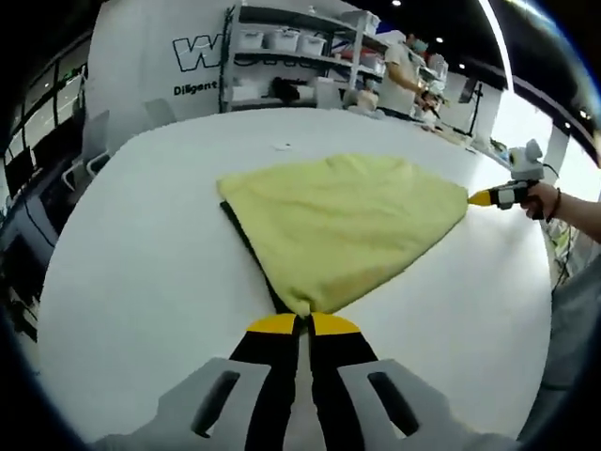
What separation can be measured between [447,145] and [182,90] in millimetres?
2552

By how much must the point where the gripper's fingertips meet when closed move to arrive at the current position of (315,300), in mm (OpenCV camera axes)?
(9, 0, 2)

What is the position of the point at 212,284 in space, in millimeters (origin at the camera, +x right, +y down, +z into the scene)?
(-71, 46, 138)

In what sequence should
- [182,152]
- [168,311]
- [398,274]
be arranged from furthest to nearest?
1. [182,152]
2. [398,274]
3. [168,311]

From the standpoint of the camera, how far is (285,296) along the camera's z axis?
4.95 inches

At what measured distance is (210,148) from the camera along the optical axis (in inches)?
14.18

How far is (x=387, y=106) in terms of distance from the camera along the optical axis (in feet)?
4.128

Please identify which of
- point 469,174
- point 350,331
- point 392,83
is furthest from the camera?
point 392,83

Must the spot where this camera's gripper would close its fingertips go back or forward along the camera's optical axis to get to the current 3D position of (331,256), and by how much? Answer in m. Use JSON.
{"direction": "forward", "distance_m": 0.034}

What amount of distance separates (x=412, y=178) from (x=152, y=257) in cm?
38.6

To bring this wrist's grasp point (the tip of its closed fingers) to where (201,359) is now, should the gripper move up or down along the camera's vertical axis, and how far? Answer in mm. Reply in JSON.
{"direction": "down", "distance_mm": 35}

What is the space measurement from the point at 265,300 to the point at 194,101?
8.329 ft

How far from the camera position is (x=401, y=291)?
14.4 centimetres

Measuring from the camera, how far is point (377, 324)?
12.2 cm

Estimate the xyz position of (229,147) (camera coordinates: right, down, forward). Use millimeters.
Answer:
(-156, -161, 371)

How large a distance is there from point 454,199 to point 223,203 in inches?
13.82

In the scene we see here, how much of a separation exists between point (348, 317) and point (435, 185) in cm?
29.5

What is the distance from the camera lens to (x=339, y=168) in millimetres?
299

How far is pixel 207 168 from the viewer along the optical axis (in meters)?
0.288

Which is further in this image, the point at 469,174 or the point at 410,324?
the point at 469,174

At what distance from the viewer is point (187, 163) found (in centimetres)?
30.4

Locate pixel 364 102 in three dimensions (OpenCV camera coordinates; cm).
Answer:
(74.3, -151.0, 205.4)

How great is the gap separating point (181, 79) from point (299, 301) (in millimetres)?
2580

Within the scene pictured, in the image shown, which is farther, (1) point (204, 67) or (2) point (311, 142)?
(1) point (204, 67)

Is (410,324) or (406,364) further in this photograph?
(410,324)

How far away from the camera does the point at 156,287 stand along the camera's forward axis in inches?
4.92

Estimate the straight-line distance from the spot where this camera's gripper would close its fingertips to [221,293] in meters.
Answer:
0.060
